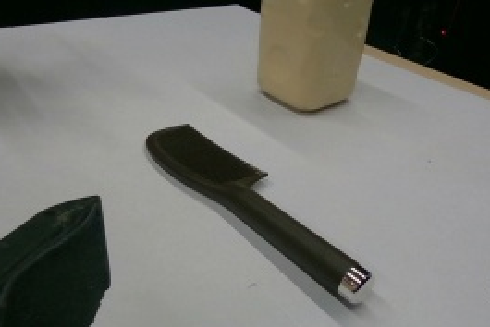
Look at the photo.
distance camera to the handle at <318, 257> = 21.2 cm.
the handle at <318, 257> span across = 2.0 cm.
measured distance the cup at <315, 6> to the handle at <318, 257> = 21.6 cm.
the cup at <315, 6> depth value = 32.4 cm.
